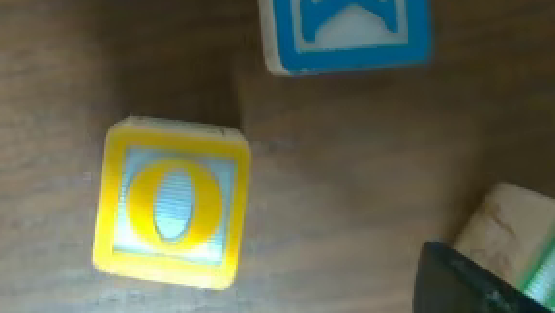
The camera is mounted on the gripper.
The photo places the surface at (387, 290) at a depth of 16.6 centimeters.
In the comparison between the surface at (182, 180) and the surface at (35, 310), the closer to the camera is the surface at (182, 180).
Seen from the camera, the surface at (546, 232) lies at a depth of 13.8 centimeters.
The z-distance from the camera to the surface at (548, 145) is 16.7 centimeters.
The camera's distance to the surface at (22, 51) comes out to 15.0 centimeters.
